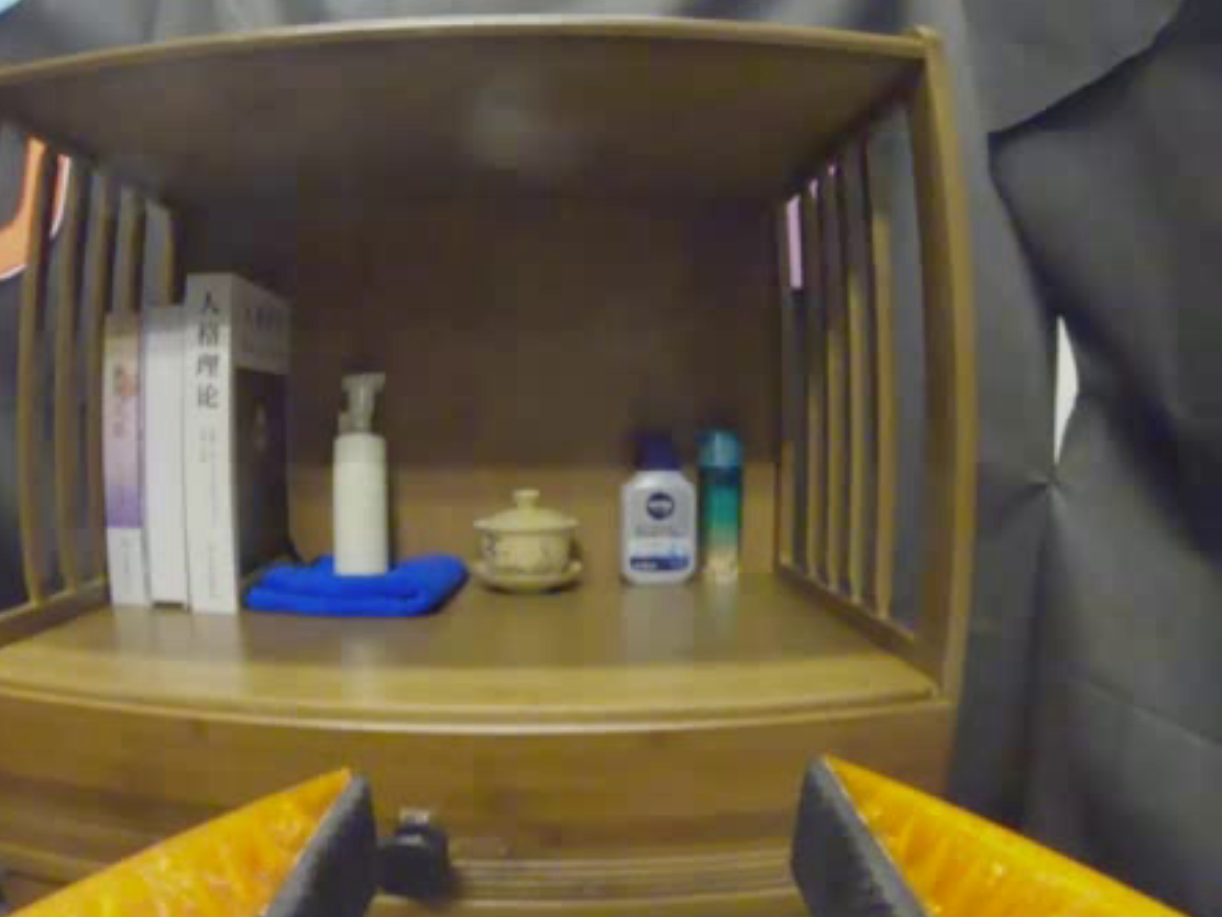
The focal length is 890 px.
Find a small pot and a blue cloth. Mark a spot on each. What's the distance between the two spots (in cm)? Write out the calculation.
Small pot: pixel (529, 532), depth ≈ 70.3 cm
Blue cloth: pixel (298, 587), depth ≈ 62.7 cm
Offset across the image ≈ 17.4 cm
Depth offset = 70.3 - 62.7 = 7.6 cm
Straight-line distance = sqrt(offset across the image^2 + depth offset^2) = sqrt(17.4^2 + 7.6^2) = 19.0 cm
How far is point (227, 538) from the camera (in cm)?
61.1
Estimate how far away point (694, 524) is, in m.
0.75
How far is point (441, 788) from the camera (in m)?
0.41
